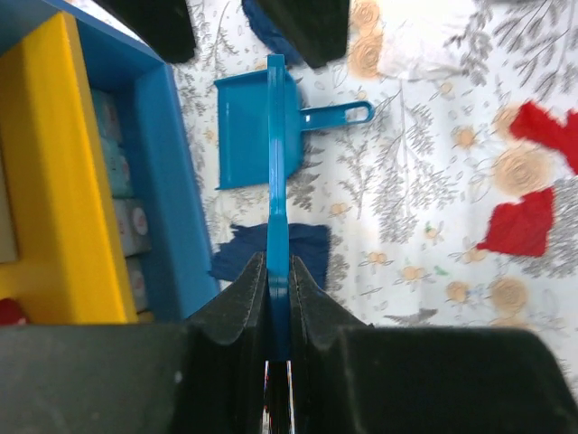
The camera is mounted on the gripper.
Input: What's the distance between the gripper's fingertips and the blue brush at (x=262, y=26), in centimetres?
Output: About 32.7 cm.
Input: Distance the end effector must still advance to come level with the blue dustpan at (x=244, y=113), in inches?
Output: About 10.5 in.
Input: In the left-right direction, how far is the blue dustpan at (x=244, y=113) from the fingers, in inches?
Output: Left 1.7 in.
